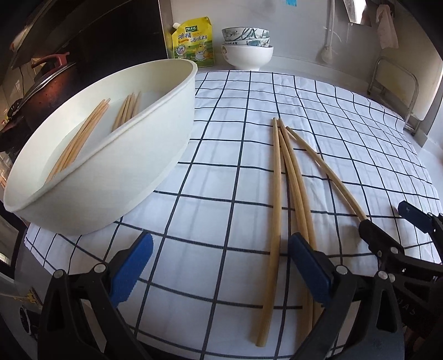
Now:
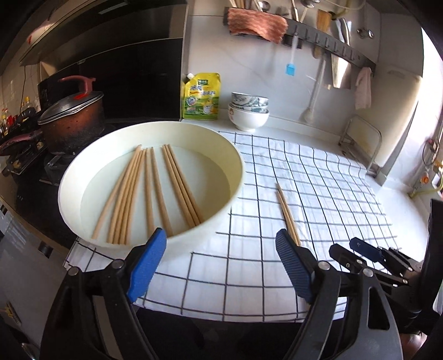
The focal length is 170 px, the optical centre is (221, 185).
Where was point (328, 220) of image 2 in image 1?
[362, 178]
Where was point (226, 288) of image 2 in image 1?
[150, 287]
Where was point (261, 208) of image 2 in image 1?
[247, 152]
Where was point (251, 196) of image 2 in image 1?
[233, 136]
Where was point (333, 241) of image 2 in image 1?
[369, 217]
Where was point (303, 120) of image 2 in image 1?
[320, 60]
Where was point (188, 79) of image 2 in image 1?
[174, 29]
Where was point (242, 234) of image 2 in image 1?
[202, 194]
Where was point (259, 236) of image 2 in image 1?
[231, 198]
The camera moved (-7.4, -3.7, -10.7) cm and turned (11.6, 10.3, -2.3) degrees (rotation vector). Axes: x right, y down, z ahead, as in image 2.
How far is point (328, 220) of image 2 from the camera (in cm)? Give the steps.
Match in image 1: (362, 178)
Lens distortion: too large to triangulate
Depth: about 27.8 cm
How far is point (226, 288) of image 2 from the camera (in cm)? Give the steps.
Match in image 1: (150, 287)
Lens distortion: too large to triangulate
Depth: about 17.7 cm
